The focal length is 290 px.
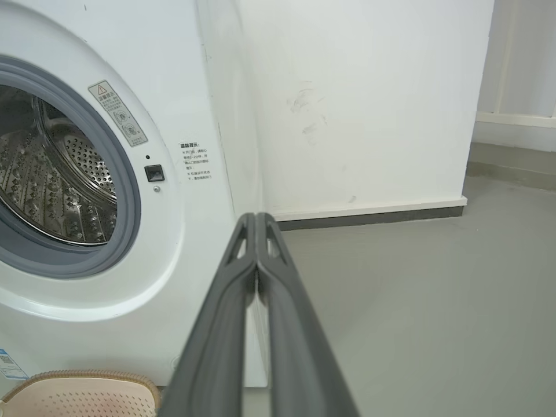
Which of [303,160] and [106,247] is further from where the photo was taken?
[303,160]

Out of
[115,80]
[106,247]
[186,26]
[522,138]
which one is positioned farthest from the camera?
[522,138]

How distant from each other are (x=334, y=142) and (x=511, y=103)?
0.918 metres

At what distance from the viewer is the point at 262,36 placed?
79.2 centimetres

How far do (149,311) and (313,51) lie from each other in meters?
0.772

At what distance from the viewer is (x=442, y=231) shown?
38.35 inches

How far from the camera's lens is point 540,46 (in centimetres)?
112.8

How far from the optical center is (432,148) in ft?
3.066

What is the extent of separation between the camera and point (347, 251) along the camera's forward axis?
93.2 centimetres

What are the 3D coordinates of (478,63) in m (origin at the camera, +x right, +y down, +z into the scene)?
(0.556, -0.404, 0.821)

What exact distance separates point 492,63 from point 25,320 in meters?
1.750

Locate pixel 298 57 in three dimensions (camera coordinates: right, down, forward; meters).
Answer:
(0.058, -0.431, 0.817)

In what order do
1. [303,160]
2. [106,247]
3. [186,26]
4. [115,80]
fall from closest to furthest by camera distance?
[186,26] < [115,80] < [106,247] < [303,160]

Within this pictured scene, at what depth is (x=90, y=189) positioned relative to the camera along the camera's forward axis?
758 mm

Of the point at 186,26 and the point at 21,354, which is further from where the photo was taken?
the point at 21,354

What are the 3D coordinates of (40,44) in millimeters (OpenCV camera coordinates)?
(-259, -180, 282)

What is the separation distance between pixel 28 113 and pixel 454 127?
3.825 feet

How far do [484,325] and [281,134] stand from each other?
27.98 inches

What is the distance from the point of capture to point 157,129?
31.1 centimetres

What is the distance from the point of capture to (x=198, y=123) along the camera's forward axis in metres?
0.308

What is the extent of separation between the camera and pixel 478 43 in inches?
31.37

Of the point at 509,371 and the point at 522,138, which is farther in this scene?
the point at 522,138

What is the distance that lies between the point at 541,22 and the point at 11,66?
162.5 cm
